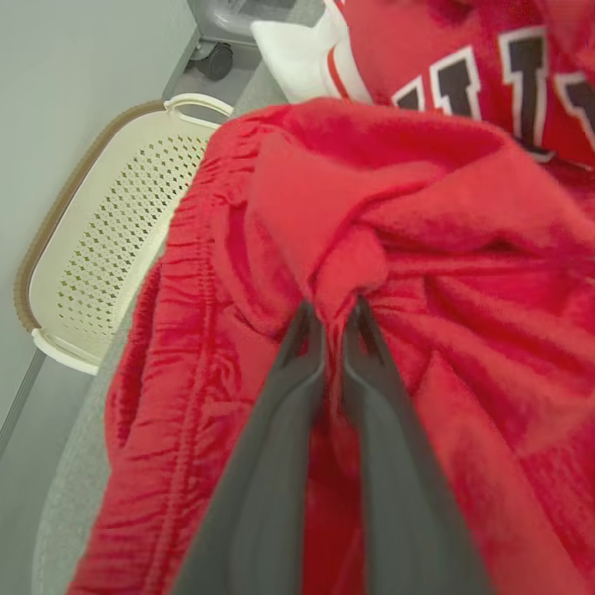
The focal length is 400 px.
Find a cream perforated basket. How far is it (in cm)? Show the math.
Position in the image: (102, 234)
Edges: (41, 350), (175, 97)
Size in the image = √((175 - 41)² + (350 - 97)²) = 286 px
True size ≈ 33.0 cm
Distance = focal length × true size / size in the image = 400 × 33.0 / 286 = 46.2 cm
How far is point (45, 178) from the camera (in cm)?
43.3
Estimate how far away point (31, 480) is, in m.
0.488
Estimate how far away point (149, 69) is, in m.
0.538
